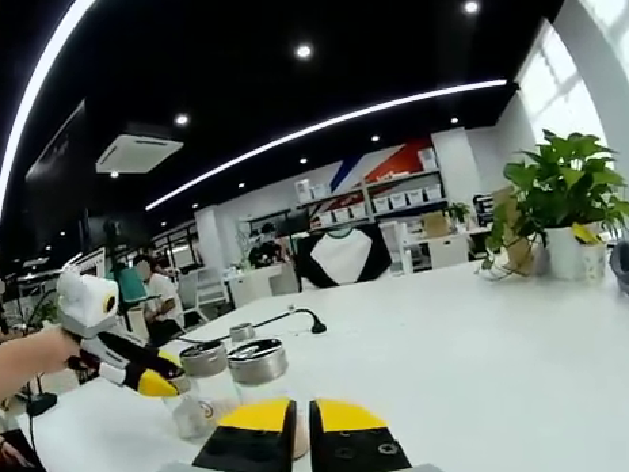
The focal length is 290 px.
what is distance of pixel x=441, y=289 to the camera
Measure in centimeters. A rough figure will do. 75 cm
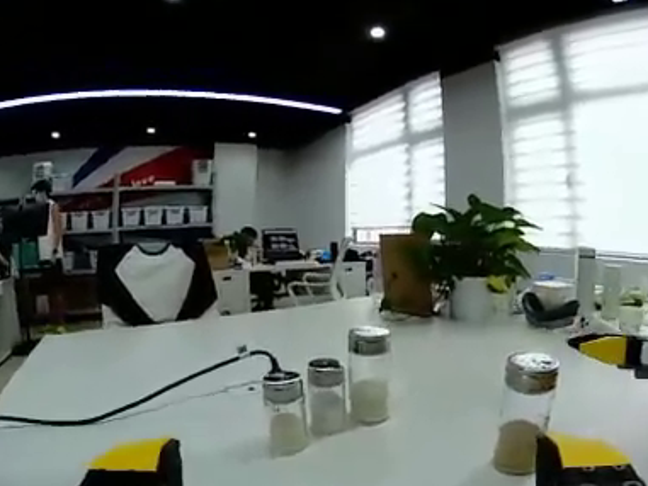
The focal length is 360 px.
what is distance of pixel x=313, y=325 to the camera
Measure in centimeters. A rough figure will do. 97 cm
